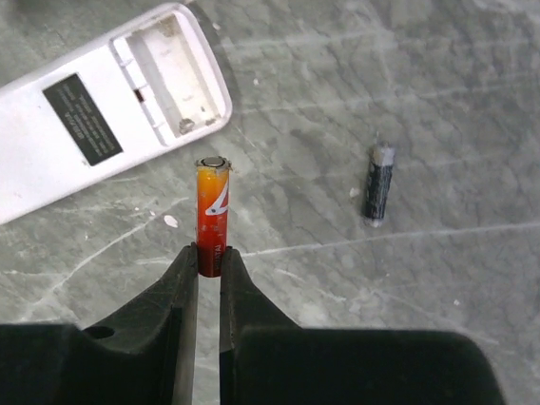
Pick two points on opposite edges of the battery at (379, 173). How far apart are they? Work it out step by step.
Actual span ≈ 4.2 cm
Edge pixels: (371, 225), (384, 142)
Span in the image = √((384 - 371)² + (225 - 142)²) = 84 px
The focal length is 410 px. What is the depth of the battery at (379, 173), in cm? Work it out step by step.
Distance = focal length × actual span / span in the image = 410 × 4.2 / 84 = 20.5 cm
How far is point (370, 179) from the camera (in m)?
0.202
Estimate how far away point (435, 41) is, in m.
0.178
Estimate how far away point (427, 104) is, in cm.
19.0
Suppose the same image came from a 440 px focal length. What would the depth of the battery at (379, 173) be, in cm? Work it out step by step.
Distance = focal length × actual span / span in the image = 440 × 4.2 / 84 = 22.0 cm
